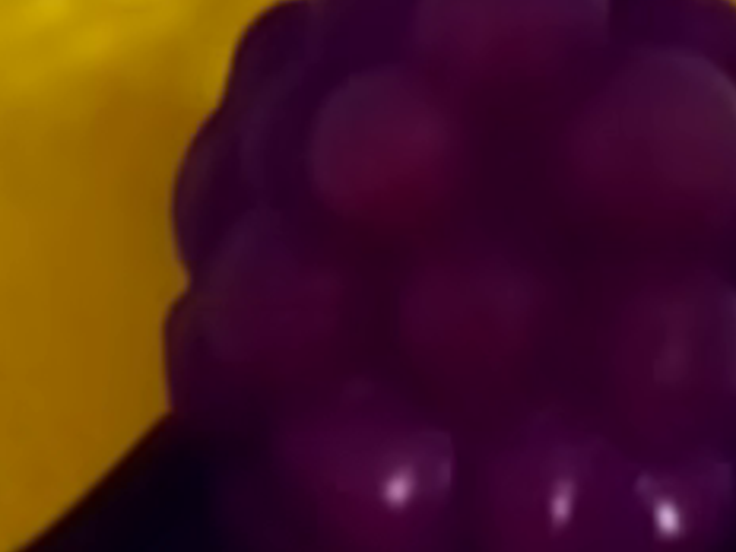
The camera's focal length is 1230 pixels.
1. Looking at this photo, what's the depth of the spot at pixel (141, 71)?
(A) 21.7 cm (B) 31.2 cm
B
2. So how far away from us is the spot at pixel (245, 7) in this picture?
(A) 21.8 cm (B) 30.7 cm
B
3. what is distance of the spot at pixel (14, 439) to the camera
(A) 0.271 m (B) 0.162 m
A
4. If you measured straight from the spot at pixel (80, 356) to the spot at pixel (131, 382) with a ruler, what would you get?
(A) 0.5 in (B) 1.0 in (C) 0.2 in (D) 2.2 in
B
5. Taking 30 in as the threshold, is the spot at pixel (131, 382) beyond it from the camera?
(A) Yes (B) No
B
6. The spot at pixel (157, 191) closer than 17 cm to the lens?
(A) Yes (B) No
B
